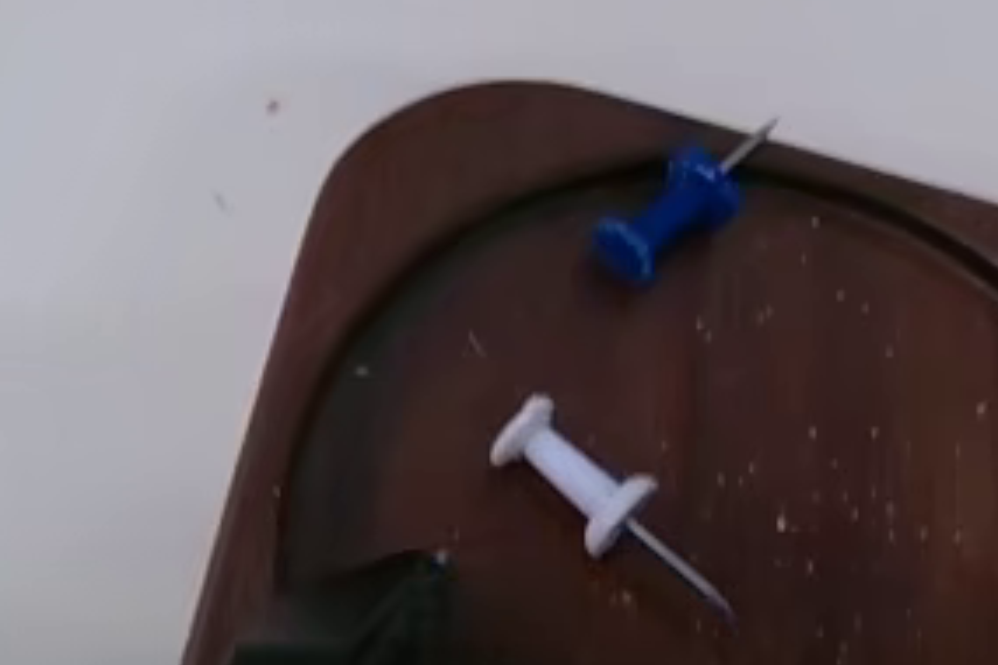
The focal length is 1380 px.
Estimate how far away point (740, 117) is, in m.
0.149
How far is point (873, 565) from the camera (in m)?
0.126
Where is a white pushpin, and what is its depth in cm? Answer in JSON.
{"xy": [593, 488], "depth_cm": 11.9}
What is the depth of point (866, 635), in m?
0.123
